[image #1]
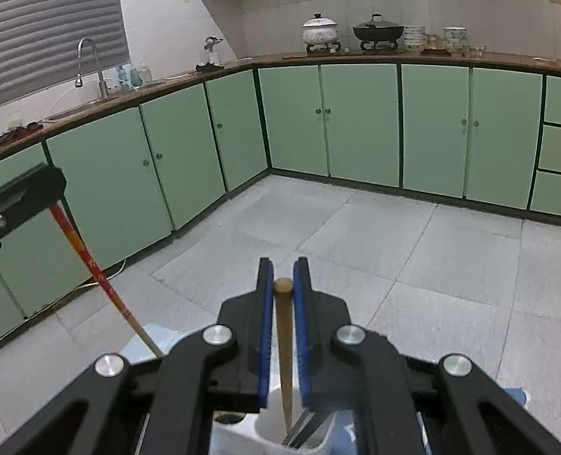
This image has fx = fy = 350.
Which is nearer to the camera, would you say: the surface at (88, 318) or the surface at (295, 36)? The surface at (88, 318).
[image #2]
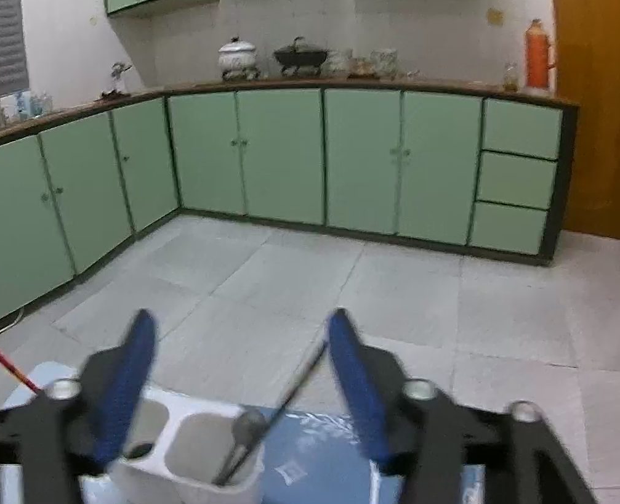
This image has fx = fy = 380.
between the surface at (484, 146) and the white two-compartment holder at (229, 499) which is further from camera The surface at (484, 146).
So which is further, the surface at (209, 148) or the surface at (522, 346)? The surface at (209, 148).
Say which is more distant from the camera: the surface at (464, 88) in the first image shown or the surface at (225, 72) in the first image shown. The surface at (225, 72) in the first image shown.
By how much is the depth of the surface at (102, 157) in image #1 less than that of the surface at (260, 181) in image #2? 0.59 meters.
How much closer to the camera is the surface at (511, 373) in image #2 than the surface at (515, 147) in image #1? 0.24 meters.
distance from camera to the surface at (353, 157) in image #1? Around 1.95 meters.
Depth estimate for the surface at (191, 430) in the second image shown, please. Around 0.28 meters.
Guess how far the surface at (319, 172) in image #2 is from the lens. Around 1.84 meters.
